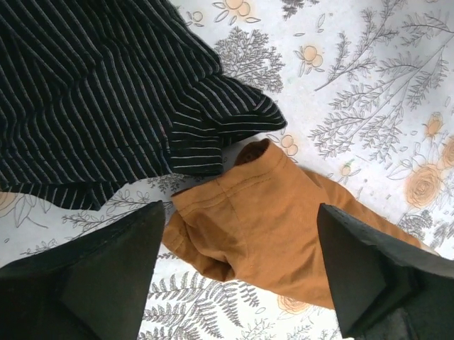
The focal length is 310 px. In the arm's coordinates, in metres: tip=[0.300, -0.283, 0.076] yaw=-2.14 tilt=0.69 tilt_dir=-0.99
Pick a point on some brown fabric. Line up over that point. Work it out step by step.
Brown fabric: at (241, 231)
Where the gripper would land: (221, 190)
Gap right in the image ≈ 0.013 m
Gap up in the image ≈ -0.028 m
Image right, in the arm's axes = (cos(yaw), sin(yaw)) = (cos(-2.14), sin(-2.14)) = (-0.539, -0.842)
Image up, in the arm's axes = (-sin(yaw), cos(yaw)) = (0.842, -0.539)
Move = gap right × image right + gap up × image up = 0.013 × (-0.539, -0.842) + (-0.028) × (0.842, -0.539) = (-0.031, 0.004) m
Goal = tip + move = (0.300, -0.283) + (-0.031, 0.004) = (0.269, -0.279) m
Distance to move = √((-0.031)² + 0.004²) = 0.031 m
Lined up before the move (within 0.02 m)? 0.031 ≥ 0.02, so no
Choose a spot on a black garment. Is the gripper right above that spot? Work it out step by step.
Black garment: at (93, 104)
Where the gripper would land: (221, 190)
Gap right in the image ≈ -0.064 m
Gap up in the image ≈ 0.050 m
Image right, in the arm's axes = (cos(yaw), sin(yaw)) = (cos(-2.14), sin(-2.14)) = (-0.539, -0.842)
Image up, in the arm's axes = (-sin(yaw), cos(yaw)) = (0.842, -0.539)
Move = gap right × image right + gap up × image up = -0.064 × (-0.539, -0.842) + 0.050 × (0.842, -0.539) = (0.077, 0.027) m
Goal = tip + move = (0.300, -0.283) + (0.077, 0.027) = (0.377, -0.256) m
Distance to move = √(0.077² + 0.027²) = 0.082 m
Lined up (within 0.02 m)? 0.082 ≥ 0.02, so no
